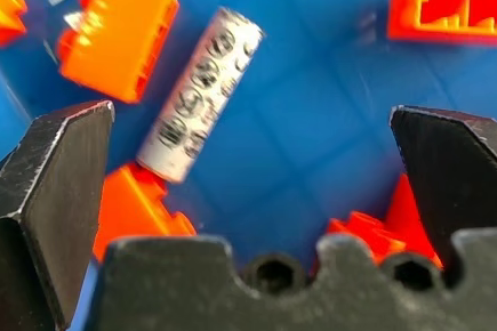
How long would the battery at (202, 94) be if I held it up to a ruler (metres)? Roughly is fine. around 0.05 metres
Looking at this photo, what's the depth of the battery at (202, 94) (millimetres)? around 130 millimetres
